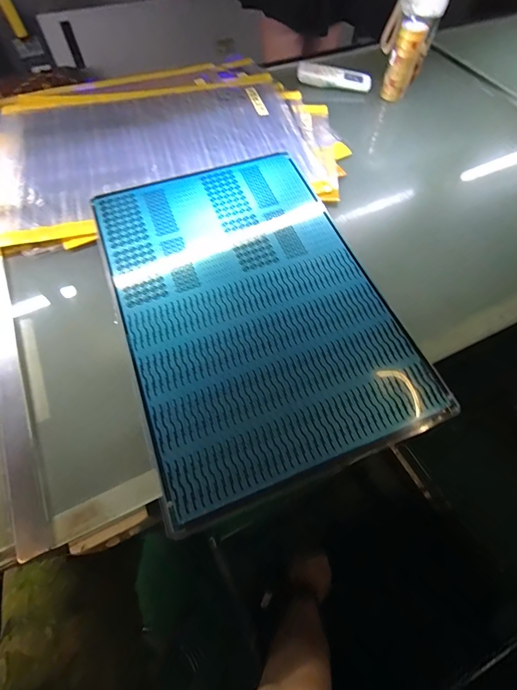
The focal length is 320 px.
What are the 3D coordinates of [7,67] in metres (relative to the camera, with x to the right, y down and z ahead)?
(-0.909, -1.007, 1.173)

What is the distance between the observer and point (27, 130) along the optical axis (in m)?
0.606

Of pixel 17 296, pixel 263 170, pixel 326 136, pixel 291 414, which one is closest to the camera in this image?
pixel 291 414

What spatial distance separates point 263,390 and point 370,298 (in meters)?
0.204

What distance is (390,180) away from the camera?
85.5cm

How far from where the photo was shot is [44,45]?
3.801ft

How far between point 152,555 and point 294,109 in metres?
1.172

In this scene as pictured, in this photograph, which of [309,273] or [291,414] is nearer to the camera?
[291,414]

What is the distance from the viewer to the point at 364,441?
36.8 centimetres

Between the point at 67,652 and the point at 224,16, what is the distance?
6.285 feet

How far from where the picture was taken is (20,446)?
357mm

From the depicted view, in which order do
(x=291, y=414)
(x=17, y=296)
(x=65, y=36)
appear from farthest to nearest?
1. (x=65, y=36)
2. (x=17, y=296)
3. (x=291, y=414)

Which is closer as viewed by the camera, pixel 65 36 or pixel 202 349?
pixel 202 349

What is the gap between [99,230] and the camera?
493 mm

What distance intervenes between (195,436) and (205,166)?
0.463 meters

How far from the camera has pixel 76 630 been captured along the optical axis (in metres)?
0.383

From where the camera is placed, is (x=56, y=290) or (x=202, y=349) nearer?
(x=202, y=349)

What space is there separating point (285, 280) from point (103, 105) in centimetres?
55.2

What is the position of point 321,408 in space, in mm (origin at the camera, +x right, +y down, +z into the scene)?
(75, 76, 387)

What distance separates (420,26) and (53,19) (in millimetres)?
1241

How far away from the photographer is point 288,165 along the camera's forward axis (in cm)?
57.1

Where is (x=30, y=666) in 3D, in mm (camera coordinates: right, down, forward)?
(-255, 360, 362)

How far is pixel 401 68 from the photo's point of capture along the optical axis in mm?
654
